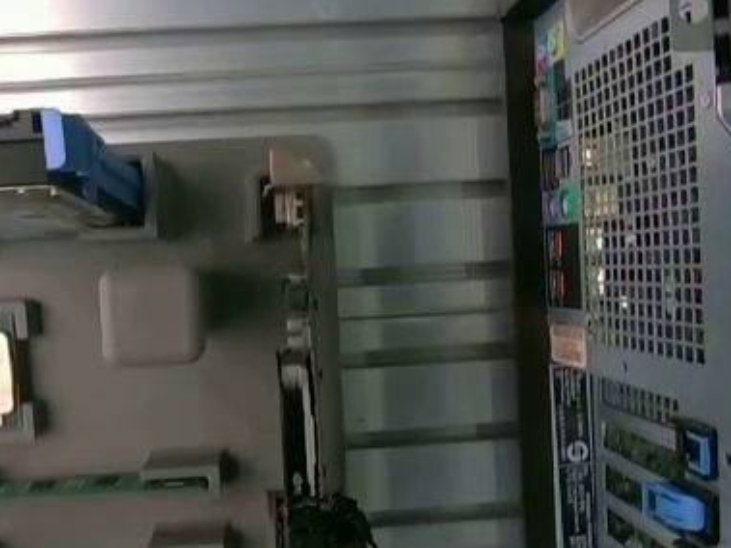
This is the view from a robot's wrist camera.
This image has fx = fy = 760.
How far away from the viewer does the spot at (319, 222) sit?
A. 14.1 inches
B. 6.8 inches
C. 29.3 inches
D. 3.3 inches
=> A. 14.1 inches
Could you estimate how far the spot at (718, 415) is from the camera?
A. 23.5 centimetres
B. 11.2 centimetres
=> A. 23.5 centimetres
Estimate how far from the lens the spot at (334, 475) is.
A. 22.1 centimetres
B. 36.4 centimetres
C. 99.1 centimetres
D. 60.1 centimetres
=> B. 36.4 centimetres
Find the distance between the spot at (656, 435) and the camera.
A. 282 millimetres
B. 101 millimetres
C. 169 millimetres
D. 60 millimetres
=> A. 282 millimetres
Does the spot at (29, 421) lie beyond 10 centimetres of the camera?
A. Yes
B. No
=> A. Yes
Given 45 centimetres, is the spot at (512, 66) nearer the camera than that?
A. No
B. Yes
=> B. Yes
